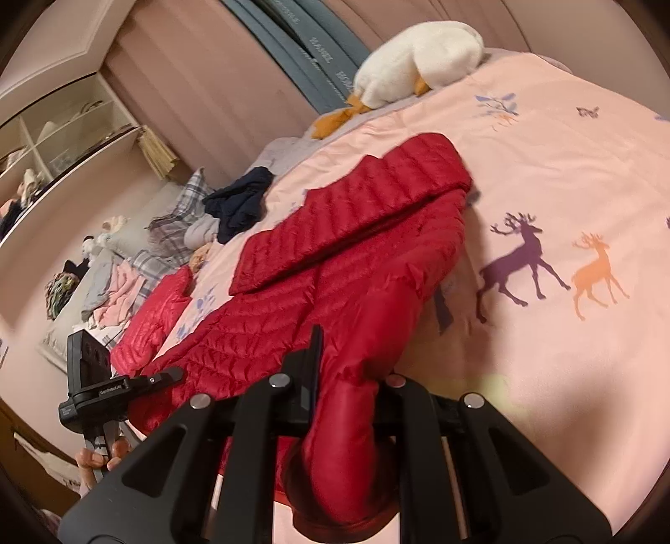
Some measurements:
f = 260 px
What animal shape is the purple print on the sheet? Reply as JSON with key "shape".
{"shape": "deer"}

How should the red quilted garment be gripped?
Gently, by a thick fold of fabric.

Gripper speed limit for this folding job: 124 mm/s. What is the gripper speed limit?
124 mm/s

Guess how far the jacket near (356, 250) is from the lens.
Around 27.6 centimeters.

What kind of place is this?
It is a bedroom, with a bed covered by a printed sheet.

